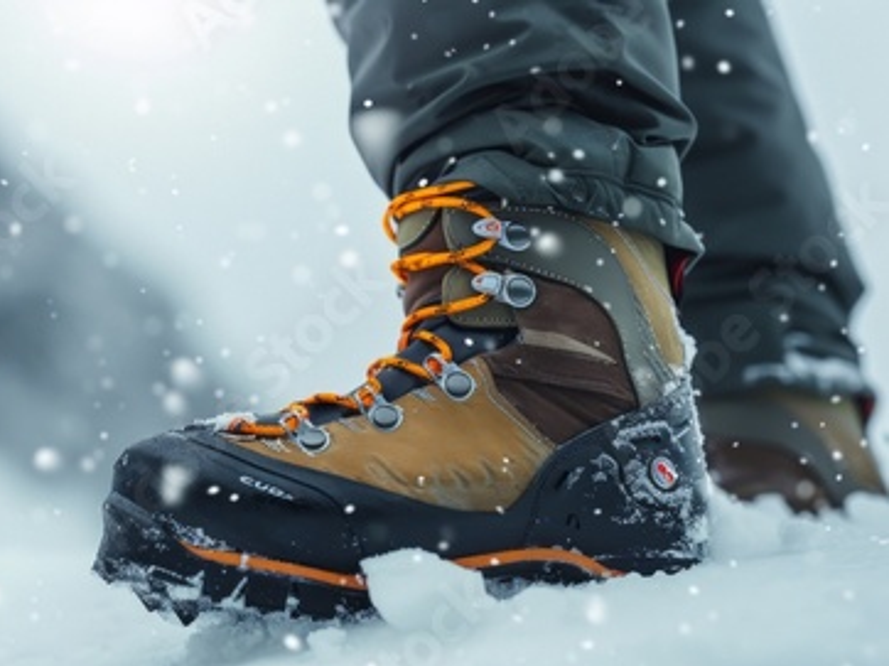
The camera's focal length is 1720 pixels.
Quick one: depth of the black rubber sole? about 84.4 cm
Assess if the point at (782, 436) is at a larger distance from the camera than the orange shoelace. yes
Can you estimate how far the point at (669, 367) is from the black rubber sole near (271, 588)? about 26.0 cm
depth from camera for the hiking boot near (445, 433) about 89.2 cm
